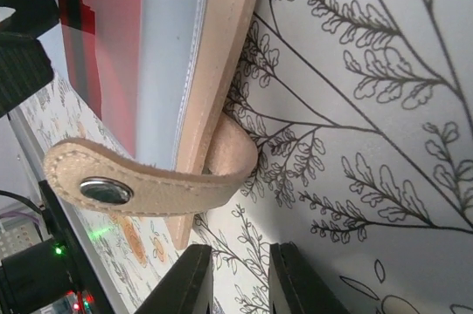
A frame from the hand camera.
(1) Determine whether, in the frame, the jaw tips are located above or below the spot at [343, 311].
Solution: Above.
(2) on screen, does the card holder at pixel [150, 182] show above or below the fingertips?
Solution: Above.
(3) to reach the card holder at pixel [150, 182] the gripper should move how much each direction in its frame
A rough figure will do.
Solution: 17 millimetres to the left, 34 millimetres up, 15 millimetres back.
